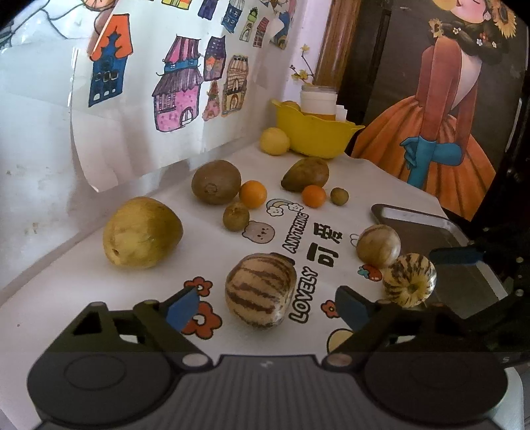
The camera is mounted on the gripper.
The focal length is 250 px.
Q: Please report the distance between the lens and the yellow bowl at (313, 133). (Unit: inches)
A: 18.6 in
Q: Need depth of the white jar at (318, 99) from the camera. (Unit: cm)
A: 46.3 cm
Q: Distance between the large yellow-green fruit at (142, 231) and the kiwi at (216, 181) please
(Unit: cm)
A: 12.3 cm
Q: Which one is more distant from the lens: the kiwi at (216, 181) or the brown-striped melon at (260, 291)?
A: the kiwi
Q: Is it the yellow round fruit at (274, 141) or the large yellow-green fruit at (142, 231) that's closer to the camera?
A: the large yellow-green fruit
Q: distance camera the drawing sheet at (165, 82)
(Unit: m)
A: 0.208 m
